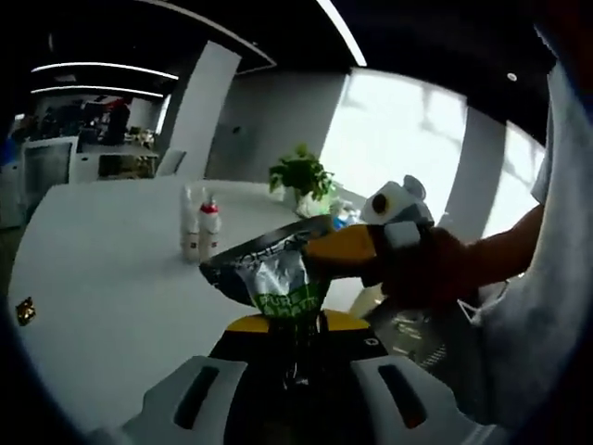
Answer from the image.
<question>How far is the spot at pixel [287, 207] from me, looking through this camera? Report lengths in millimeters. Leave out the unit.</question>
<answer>1149</answer>
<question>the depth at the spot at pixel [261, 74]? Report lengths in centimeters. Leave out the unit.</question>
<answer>279.6</answer>
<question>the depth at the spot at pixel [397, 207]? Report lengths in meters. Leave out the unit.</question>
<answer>0.190</answer>
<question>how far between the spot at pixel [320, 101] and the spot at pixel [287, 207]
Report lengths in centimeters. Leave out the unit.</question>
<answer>215.6</answer>
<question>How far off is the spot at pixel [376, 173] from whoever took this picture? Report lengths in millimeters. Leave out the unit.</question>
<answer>2306</answer>
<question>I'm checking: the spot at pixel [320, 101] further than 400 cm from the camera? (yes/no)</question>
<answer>No</answer>
